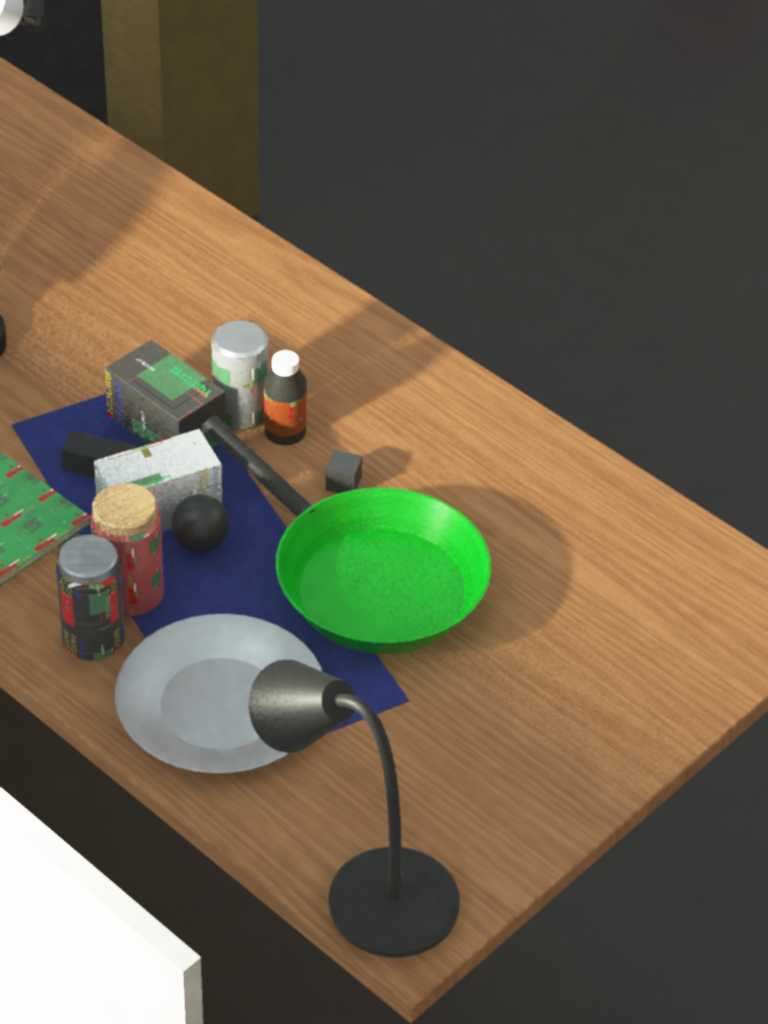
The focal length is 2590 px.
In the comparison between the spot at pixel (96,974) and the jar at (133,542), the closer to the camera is the spot at pixel (96,974).
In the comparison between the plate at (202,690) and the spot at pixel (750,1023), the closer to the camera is the plate at (202,690).
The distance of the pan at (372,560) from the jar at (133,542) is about 30 centimetres.
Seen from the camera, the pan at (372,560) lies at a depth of 294 centimetres.
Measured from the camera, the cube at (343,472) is 300 centimetres away.
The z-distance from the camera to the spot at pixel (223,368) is 303 centimetres.
